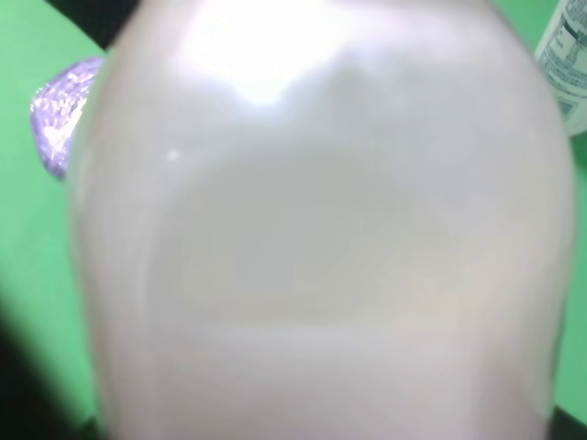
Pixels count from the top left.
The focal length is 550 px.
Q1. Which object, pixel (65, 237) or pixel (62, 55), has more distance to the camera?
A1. pixel (62, 55)

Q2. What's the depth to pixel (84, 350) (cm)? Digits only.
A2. 30.7

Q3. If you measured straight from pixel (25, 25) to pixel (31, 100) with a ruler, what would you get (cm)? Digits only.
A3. 6.9

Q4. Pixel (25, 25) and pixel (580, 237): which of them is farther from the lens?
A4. pixel (25, 25)

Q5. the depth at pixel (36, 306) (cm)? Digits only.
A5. 31.7

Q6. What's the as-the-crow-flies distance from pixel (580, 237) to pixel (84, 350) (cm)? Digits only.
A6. 27.9

